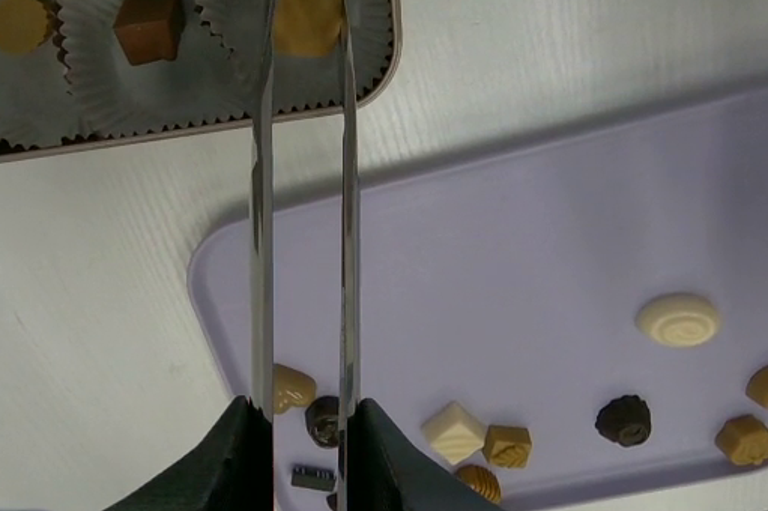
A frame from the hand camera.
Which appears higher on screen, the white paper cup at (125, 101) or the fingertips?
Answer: the white paper cup at (125, 101)
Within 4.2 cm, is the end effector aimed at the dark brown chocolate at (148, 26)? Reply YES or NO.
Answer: NO
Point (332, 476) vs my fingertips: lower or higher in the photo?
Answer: lower
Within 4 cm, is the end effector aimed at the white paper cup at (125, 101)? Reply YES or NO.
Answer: NO
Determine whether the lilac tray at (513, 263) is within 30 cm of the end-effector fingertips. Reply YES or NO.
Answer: YES
